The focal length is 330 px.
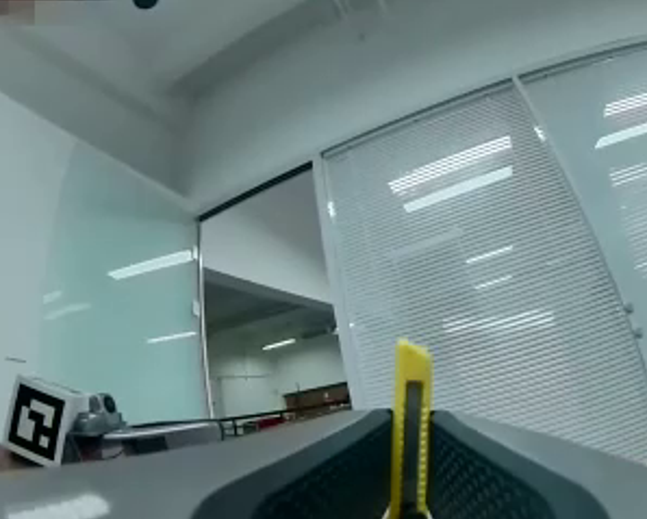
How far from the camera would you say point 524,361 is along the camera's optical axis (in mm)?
1062

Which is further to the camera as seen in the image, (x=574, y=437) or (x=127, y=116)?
(x=127, y=116)

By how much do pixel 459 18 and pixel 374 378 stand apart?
2107 mm

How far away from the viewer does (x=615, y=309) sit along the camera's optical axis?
0.909 metres

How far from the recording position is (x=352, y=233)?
1.622 meters

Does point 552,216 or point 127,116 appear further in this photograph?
point 127,116

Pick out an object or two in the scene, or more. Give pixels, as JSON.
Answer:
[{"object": "yellow utility knife", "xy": [409, 474]}]

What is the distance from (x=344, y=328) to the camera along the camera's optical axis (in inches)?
58.62

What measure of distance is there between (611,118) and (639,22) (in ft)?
2.539

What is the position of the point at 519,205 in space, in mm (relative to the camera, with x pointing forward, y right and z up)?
(1216, 828, 237)

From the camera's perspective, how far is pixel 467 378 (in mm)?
1162

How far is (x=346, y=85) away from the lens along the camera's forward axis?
188.7cm

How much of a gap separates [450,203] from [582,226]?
59.2 cm

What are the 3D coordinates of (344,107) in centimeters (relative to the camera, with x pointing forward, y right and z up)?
(183.8, 9.4, 89.3)

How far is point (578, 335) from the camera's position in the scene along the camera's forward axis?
0.970m

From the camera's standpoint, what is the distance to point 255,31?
7.475 ft

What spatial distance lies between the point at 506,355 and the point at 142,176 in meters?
2.266

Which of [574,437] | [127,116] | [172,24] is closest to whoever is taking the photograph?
[574,437]
